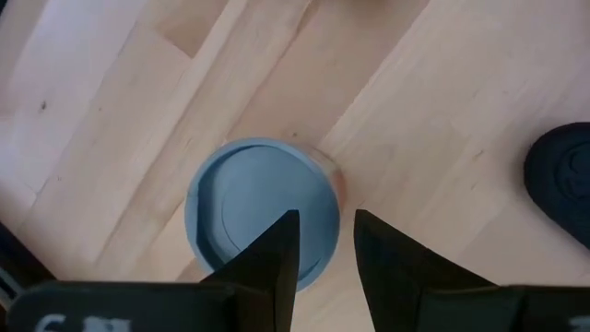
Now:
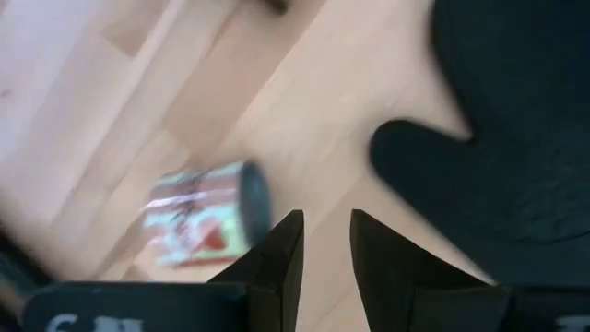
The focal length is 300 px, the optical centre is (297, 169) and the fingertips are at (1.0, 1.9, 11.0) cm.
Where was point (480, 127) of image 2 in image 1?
out of view
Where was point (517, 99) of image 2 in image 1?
out of view
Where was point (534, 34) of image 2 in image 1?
out of view
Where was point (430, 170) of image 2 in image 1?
out of view
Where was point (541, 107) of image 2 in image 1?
out of view
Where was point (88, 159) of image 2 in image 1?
[139, 178]
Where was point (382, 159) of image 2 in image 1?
[541, 179]
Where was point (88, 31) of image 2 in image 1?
[140, 28]
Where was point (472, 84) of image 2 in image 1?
out of view
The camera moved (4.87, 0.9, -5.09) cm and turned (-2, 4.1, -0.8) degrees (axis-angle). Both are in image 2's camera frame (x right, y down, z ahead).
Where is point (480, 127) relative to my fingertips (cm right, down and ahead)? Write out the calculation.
Same point in image 1: out of view, so can't triangulate
Depth by eye ≈ 18.2 cm
Right of the camera = (x - centre x) × depth / focal length = (480 - 297) × 18.2 / 300 = 11.1 cm
Down from the camera = (y - centre y) × depth / focal length = (127 - 169) × 18.2 / 300 = -2.5 cm
Offset = (right, down, depth) - fingertips = (11.1, -2.5, 18.2) - (1.0, 1.9, 11.0) = (10.1, -4.4, 7.2) cm
Between the fingers? no
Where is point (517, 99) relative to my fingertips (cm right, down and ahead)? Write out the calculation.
Same point in image 1: out of view, so can't triangulate
Depth by eye ≈ 17.8 cm
Right of the camera ≈ 13.2 cm
Down from the camera ≈ -4.2 cm
Offset = (right, down, depth) - fingertips = (13.2, -4.2, 17.8) - (1.0, 1.9, 11.0) = (12.2, -6.1, 6.8) cm
Between the fingers? no
